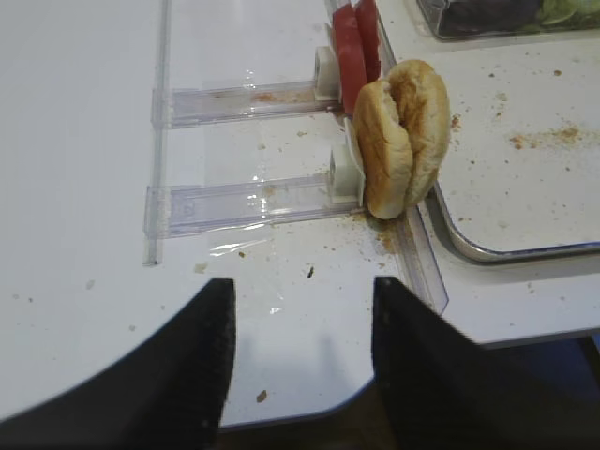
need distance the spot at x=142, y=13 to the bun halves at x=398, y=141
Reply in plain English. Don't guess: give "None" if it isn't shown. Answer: It's about 32.6 cm.
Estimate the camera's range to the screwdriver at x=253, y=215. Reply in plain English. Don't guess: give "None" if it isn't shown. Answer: None
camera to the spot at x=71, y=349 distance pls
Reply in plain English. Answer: Estimated at 27.3 cm.
